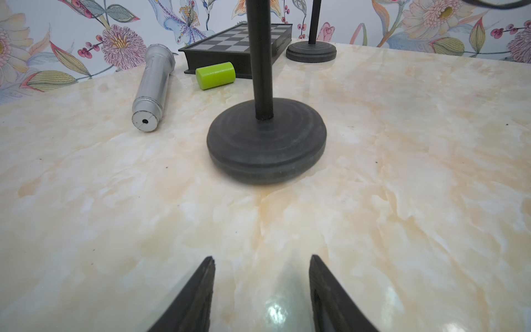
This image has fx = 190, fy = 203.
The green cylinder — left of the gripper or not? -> Yep.
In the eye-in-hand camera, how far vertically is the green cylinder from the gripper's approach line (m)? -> 0.068 up
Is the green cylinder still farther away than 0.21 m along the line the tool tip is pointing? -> Yep.
